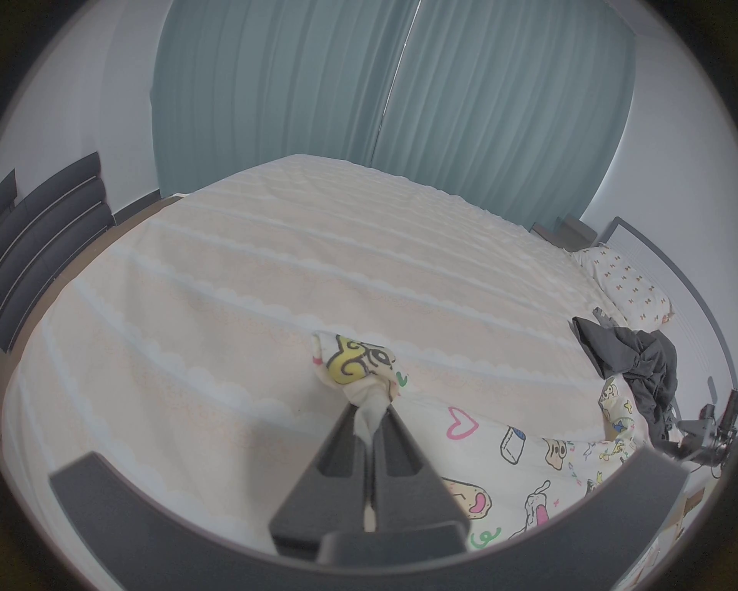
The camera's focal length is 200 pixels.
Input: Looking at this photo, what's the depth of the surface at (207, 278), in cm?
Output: 17.1 centimetres, roughly.
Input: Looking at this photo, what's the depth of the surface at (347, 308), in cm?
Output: 19.1 centimetres, roughly.
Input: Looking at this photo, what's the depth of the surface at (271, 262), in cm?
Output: 21.1 centimetres, roughly.
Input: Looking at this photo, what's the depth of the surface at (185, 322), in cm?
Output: 13.2 centimetres, roughly.
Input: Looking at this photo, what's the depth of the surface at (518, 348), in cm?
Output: 20.6 centimetres, roughly.
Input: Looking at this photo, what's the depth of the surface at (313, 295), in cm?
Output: 19.2 centimetres, roughly.
